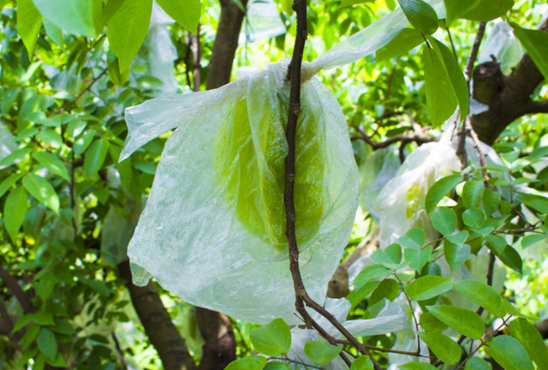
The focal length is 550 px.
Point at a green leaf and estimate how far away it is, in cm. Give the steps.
Pixel: (454, 75)
Edges: (433, 38), (467, 112)
Size in the image = sqrt((467 - 433)^2 + (112 - 38)^2) = 81 px
Actual size: about 6.0 cm
Depth = focal length * actual size / size in the image = 550 * 6.0 / 81 = 40.7 cm
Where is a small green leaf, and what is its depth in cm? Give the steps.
Pixel: (437, 88)
Edges: (427, 45), (444, 121)
Size in the image = sqrt((444 - 427)^2 + (121 - 45)^2) = 78 px
Actual size: about 6.3 cm
Depth = focal length * actual size / size in the image = 550 * 6.3 / 78 = 44.4 cm
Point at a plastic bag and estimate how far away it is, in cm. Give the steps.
Pixel: (413, 191)
Edges: (380, 247), (443, 141)
Size in the image = sqrt((443 - 380)^2 + (247 - 141)^2) = 123 px
Actual size: about 19.5 cm
Depth = focal length * actual size / size in the image = 550 * 19.5 / 123 = 87.2 cm
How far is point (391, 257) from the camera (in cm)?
57.6
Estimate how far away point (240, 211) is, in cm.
55.4
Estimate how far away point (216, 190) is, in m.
0.551
